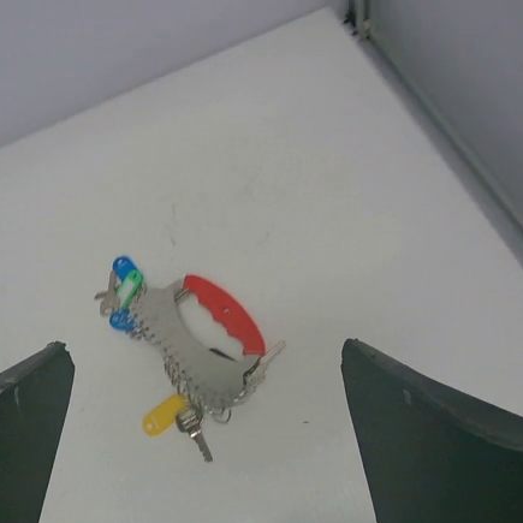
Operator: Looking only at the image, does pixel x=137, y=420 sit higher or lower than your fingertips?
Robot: lower
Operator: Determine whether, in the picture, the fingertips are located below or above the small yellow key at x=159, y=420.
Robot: above
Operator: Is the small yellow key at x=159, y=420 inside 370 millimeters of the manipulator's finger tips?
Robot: yep
